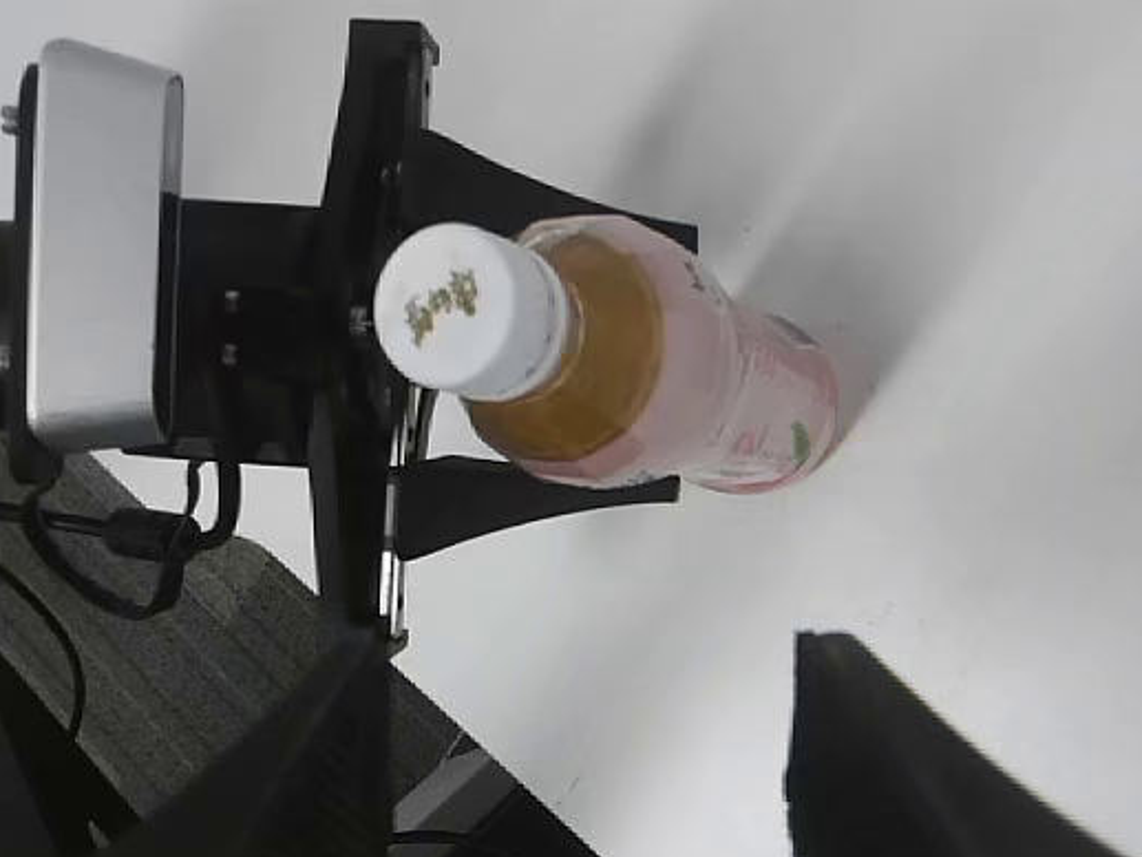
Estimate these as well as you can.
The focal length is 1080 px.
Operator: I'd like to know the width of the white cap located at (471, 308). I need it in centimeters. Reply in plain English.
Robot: A gripper closing on the white cap located at (471, 308) needs an opening of about 4 centimeters.
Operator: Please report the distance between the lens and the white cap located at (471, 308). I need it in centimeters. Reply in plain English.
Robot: Looking through the camera, the white cap located at (471, 308) is about 21 centimeters away.
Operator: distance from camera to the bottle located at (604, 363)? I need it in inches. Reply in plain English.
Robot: The distance between the lens and the bottle located at (604, 363) is 9 inches.
